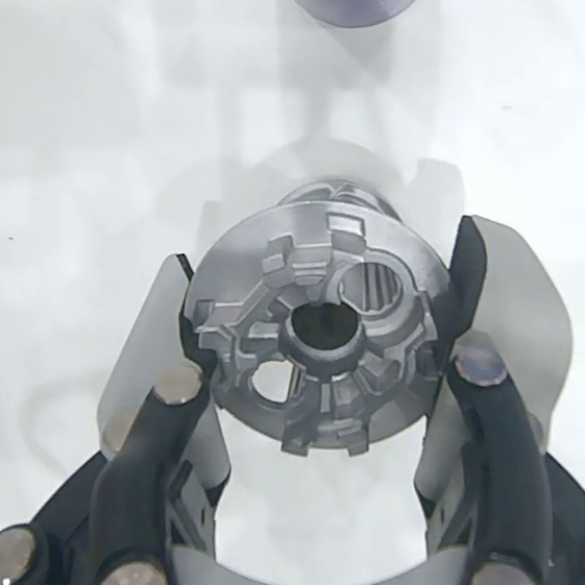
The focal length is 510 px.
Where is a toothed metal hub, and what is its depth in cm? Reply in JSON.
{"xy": [314, 342], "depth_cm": 10.2}
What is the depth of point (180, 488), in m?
0.074
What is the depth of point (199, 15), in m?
0.139
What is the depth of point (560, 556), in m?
0.069
